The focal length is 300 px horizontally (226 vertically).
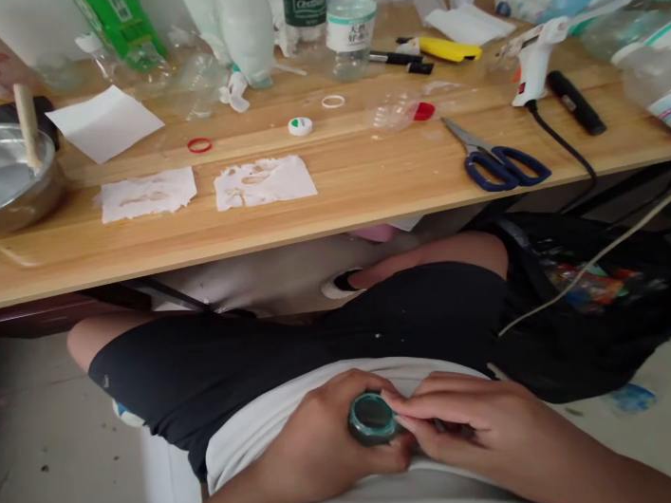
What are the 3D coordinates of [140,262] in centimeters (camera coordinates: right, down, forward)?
(-21.0, 1.5, 29.7)

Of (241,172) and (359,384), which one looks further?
(241,172)

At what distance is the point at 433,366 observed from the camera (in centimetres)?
34.0

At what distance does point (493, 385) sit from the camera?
210 millimetres

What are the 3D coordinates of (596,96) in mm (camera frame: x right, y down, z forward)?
(342, -274, 463)

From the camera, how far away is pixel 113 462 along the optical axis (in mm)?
738

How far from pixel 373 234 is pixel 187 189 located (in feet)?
2.346

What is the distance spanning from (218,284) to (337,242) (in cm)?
46.3

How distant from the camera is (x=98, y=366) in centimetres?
40.9

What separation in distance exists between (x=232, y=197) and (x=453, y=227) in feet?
3.022

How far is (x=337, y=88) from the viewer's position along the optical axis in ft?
1.497

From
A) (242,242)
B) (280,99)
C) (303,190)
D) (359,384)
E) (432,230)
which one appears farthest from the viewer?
(432,230)

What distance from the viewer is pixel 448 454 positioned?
0.197 m

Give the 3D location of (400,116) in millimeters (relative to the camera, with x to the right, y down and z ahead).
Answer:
(81, -233, 414)

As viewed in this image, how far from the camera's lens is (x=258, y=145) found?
0.387m

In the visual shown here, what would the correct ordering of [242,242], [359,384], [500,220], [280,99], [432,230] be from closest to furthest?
[359,384]
[242,242]
[280,99]
[500,220]
[432,230]

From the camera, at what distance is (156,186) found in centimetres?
34.3

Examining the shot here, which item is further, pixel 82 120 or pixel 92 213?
pixel 82 120

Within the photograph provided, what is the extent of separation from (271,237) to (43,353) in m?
1.095

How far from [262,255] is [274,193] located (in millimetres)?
754

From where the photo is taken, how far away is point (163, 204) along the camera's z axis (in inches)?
12.95

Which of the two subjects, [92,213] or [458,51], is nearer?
[92,213]

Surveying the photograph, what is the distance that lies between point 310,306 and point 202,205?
0.729m
